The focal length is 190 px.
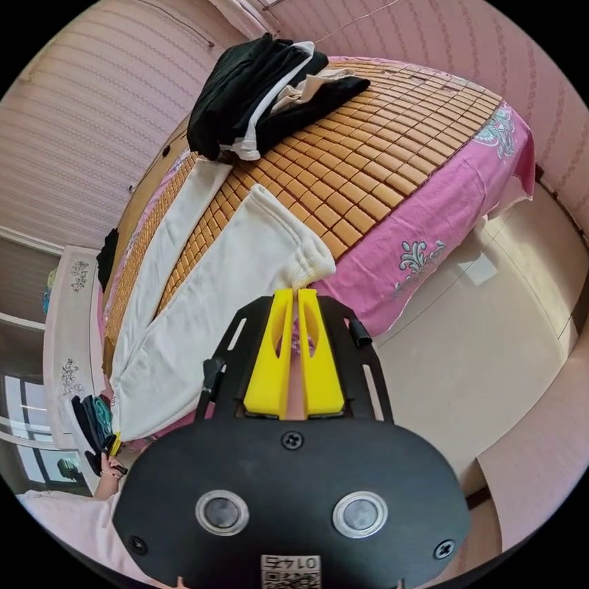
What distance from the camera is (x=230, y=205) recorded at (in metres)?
0.329

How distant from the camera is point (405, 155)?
0.179 metres

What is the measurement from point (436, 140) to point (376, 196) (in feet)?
0.421

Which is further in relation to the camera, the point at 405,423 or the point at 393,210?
the point at 405,423

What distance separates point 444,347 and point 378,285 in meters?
0.481

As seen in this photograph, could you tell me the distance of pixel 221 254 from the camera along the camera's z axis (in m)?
0.290

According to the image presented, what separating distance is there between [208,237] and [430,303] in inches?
25.07

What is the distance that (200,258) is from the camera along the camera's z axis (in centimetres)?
35.0

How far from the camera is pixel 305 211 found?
23.8cm

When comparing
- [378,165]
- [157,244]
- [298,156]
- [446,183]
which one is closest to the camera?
[446,183]

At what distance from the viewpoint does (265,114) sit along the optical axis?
9.66 inches

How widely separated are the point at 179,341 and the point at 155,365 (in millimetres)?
119

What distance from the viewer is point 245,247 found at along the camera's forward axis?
263 mm

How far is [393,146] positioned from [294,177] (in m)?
0.150

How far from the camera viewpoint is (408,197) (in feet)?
0.574

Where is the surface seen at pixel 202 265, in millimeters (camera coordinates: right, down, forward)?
(-165, -50, 320)

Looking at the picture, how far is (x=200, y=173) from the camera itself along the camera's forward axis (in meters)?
0.415

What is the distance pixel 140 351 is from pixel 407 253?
572 millimetres

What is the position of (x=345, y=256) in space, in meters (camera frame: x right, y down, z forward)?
(0.056, -0.042, 0.205)

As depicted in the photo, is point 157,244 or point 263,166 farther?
point 157,244

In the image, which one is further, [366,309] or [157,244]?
[157,244]

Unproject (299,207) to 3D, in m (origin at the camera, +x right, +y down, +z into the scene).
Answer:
(0.007, -0.117, 0.244)

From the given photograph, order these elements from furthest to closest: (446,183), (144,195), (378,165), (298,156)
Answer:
(144,195) → (298,156) → (378,165) → (446,183)
